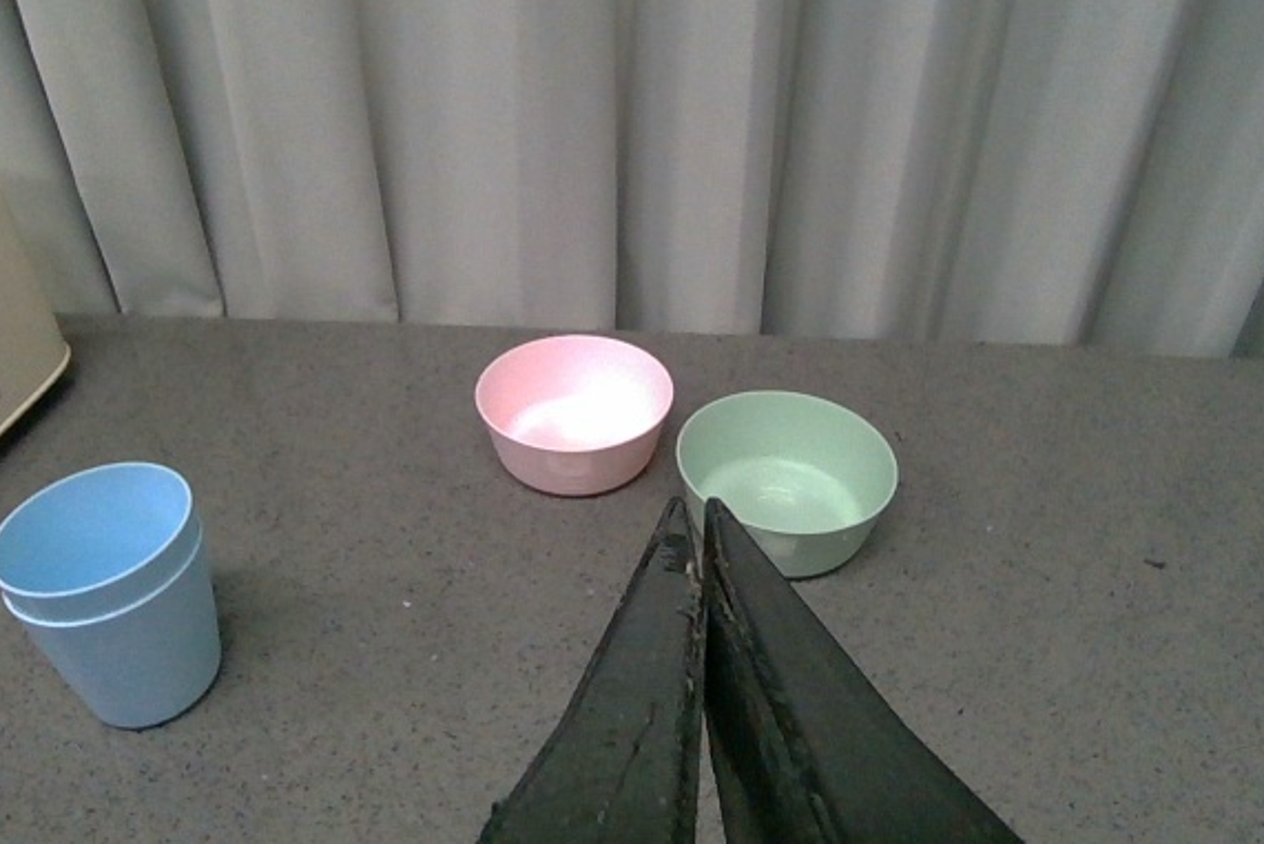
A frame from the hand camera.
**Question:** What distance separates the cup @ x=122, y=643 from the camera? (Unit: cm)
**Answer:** 35.1 centimetres

